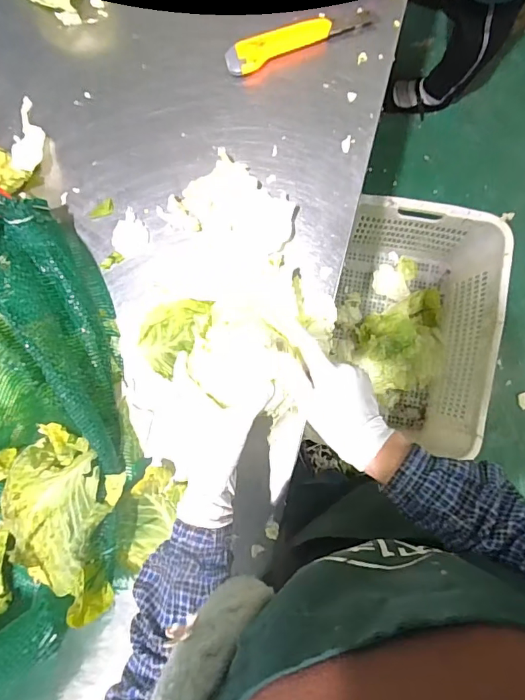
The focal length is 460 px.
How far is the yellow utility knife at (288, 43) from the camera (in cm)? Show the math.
Edges: (227, 70), (368, 12)
Real size across the view ≈ 19.7 cm
Size in the image = √((368 - 227)² + (70 - 12)²) = 152 px
Depth = focal length · real size / size in the image = 460 · 19.7 / 152 = 59.6 cm
